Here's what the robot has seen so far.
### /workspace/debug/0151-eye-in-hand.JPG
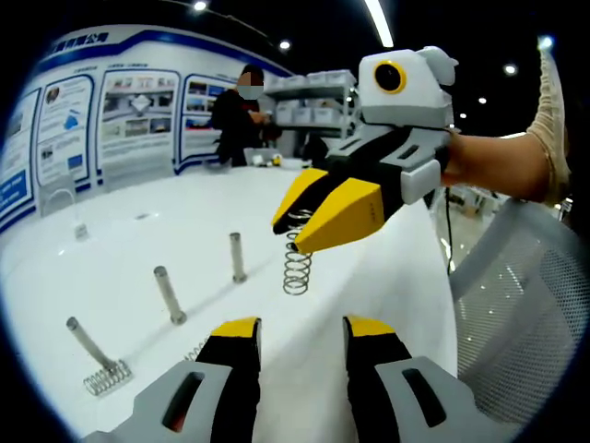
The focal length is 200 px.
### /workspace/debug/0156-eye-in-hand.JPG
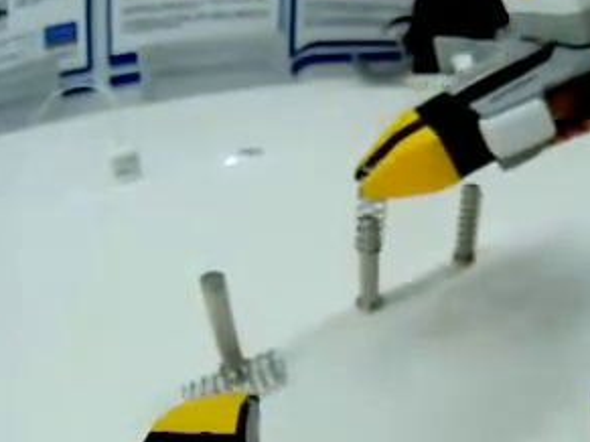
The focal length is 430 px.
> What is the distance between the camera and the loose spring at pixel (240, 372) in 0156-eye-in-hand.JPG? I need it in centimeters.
21
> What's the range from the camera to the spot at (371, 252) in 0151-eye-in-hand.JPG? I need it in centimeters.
30
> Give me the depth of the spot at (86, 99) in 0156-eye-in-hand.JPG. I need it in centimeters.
192
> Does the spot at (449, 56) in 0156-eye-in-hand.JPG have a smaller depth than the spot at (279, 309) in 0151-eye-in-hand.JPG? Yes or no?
no
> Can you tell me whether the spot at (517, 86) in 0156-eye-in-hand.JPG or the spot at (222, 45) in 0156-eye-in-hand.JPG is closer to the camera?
spot at (517, 86) in 0156-eye-in-hand.JPG
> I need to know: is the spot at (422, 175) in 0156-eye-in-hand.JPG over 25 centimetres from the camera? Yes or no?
no
